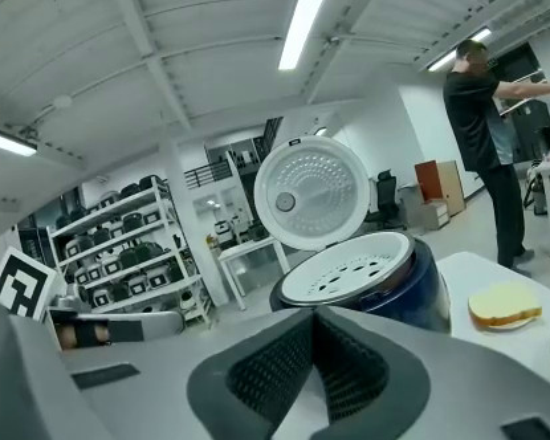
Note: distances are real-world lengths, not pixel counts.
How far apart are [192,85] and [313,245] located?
2.71m

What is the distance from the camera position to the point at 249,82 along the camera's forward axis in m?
2.49

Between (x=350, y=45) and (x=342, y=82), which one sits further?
(x=342, y=82)

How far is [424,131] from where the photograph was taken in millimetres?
2468

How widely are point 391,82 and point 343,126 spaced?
1.65 meters

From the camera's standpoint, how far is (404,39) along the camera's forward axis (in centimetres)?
184.4

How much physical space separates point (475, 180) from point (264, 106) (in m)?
4.23

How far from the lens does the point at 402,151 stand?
2.84 meters

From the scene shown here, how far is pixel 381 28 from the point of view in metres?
1.66

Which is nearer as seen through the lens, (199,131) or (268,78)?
(268,78)

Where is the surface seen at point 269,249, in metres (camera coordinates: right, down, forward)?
(-0.101, 0.533, 3.605)

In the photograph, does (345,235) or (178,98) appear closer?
(345,235)

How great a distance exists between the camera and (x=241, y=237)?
512.7cm

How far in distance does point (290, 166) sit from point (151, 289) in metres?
2.99

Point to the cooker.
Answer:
(373,276)

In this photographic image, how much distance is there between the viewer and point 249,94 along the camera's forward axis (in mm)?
2780

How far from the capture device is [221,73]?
6.990 ft

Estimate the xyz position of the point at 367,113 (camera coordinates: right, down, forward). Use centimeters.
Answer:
(172.4, -206.8, 325.2)
